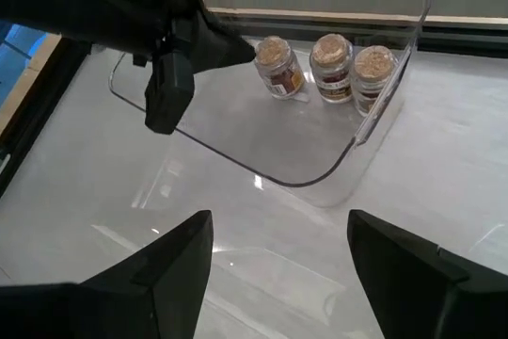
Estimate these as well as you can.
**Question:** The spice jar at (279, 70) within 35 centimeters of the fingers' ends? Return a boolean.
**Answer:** true

